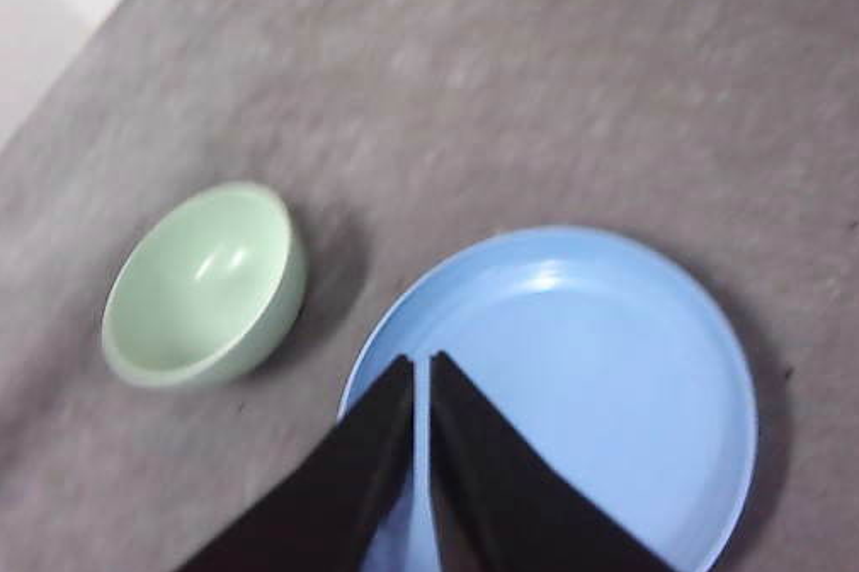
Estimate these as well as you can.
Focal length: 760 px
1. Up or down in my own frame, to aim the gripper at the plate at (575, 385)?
Down
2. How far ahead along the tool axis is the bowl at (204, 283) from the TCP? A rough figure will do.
37 centimetres
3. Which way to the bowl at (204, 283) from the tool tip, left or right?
Left
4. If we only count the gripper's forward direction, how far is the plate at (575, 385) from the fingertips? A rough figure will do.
21 centimetres
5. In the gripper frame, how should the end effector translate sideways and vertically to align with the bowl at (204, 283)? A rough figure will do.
Left: 15 centimetres; down: 18 centimetres
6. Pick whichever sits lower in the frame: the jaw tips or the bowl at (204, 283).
The jaw tips
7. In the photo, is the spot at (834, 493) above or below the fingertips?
Below
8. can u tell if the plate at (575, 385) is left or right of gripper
Right
